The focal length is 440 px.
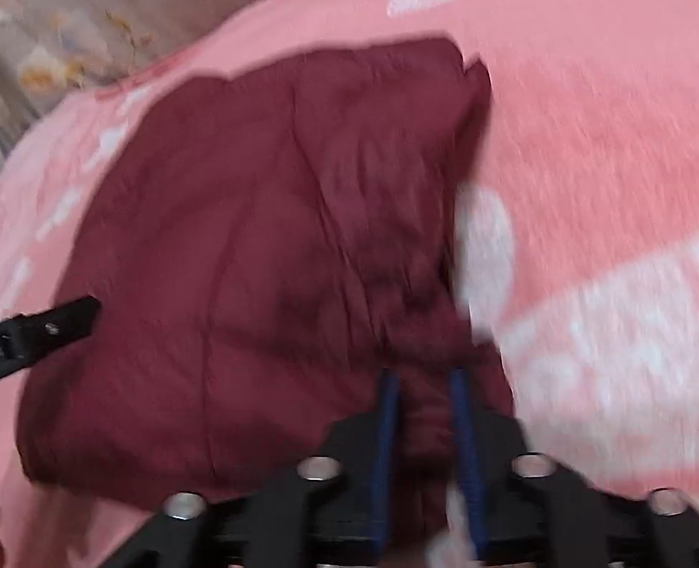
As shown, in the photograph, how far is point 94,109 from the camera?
75.4 centimetres

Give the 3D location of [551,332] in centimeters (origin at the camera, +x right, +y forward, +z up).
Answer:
(6.8, 13.8, -1.7)

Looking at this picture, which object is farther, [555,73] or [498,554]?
[555,73]

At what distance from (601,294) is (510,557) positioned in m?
0.11

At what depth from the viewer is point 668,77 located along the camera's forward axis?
0.18 m

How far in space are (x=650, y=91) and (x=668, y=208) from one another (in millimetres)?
97

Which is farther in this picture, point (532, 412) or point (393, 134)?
point (393, 134)

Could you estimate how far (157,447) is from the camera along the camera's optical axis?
5.11 inches

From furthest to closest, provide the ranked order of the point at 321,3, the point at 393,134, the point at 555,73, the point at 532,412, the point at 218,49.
the point at 218,49, the point at 321,3, the point at 555,73, the point at 393,134, the point at 532,412

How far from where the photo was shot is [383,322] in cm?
13.1

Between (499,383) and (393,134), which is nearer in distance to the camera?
(499,383)

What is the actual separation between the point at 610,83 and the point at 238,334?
23.4 cm

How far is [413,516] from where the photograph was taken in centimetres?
11.6

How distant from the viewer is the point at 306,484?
0.07 meters

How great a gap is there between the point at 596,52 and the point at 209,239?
263mm

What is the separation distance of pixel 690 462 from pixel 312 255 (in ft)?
0.43

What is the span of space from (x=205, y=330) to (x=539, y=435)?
4.24 inches

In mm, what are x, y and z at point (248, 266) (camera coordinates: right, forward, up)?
(-32, 137, 5)

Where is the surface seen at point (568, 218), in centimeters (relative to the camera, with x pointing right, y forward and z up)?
(8.8, 16.1, 2.7)

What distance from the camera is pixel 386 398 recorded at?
0.10 m

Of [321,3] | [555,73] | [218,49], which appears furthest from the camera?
[218,49]

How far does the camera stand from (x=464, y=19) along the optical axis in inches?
13.40

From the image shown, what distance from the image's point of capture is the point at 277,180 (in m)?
0.16
